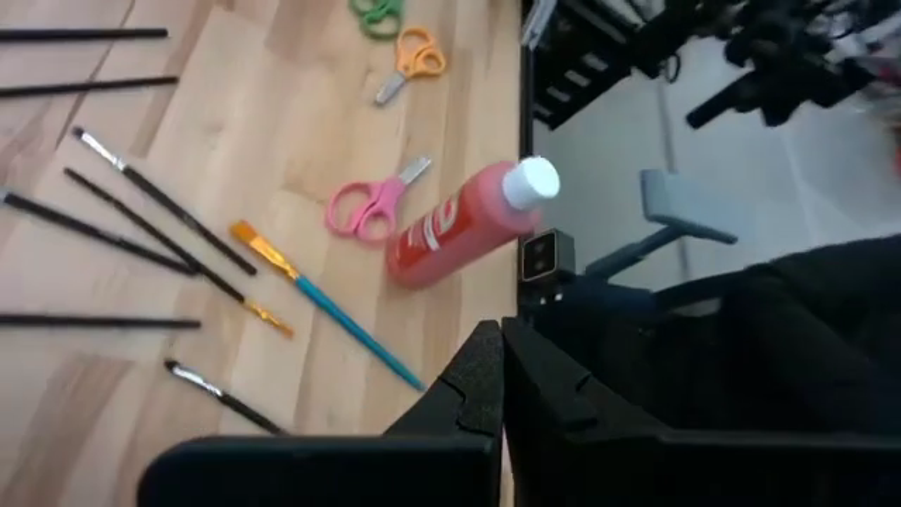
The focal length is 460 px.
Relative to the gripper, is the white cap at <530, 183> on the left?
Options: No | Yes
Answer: No
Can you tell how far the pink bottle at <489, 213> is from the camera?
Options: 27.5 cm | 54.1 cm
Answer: 27.5 cm
